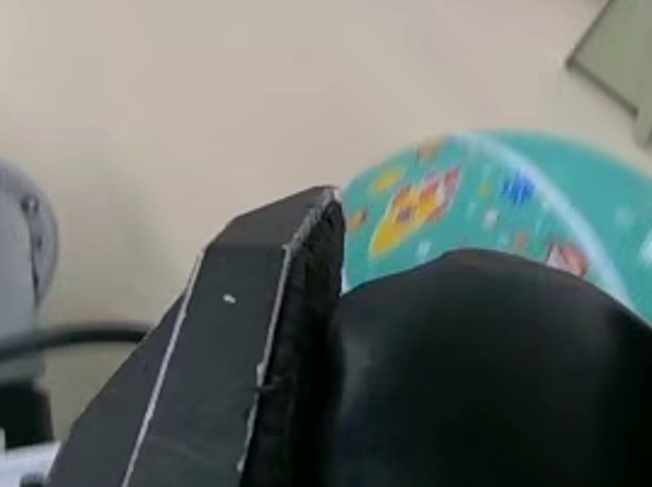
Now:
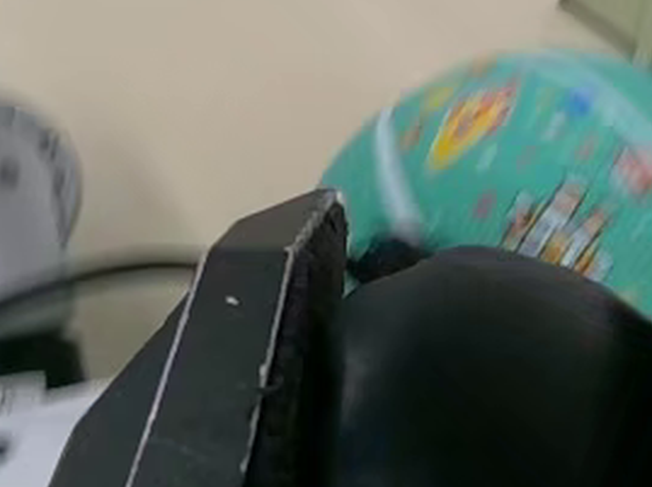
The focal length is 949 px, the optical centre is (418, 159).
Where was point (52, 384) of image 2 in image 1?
[12, 443]
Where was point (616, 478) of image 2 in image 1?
on the gripper
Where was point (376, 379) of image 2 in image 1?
on the gripper
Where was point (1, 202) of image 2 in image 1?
out of view
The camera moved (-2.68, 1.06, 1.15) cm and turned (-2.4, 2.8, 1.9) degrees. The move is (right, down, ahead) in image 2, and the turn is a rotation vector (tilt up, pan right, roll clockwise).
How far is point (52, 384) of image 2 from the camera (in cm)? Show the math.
In image 1: (12, 443)
Lens distortion: small
Corrected for the turn = (12, 443) rotated by (2.4, -2.8, -1.9) degrees = (-30, 420)
Parallax in x = -30 − 52 = -82 px
Pixels from centre = -30 − 418 = -448 px
Depth = (focal length × move right − pixels from centre × move ahead) ÷ parallax = (949 × (-2.68) − (-448) × 1.15) ÷ (-82) = (-2543.32 − (-515.2)) ÷ (-82) = -2028.12 ÷ (-82) = 24.7 cm
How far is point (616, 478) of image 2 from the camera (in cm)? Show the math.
In image 1: it moves with the camera, so can't triangulate
Depth ≈ 7.1 cm
